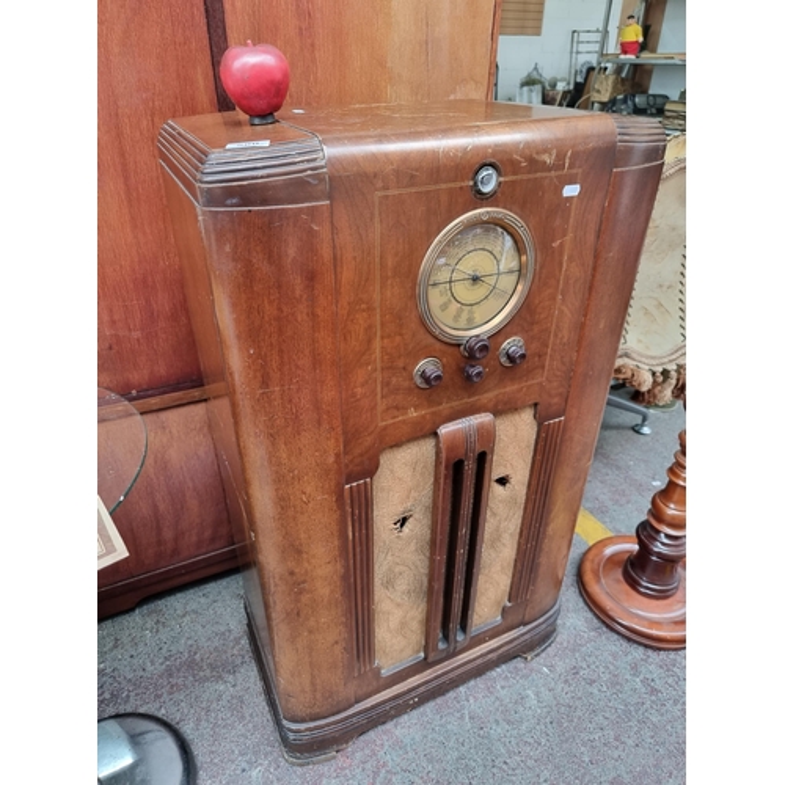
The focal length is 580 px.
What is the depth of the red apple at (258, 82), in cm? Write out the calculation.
Edges: (254, 44), (254, 124)
Physical size: about 10.6 cm
Size in the image = 124 - 44 = 80 px
Distance from the camera = focal length * physical size / size in the image = 580 * 10.6 / 80 = 76.8 cm
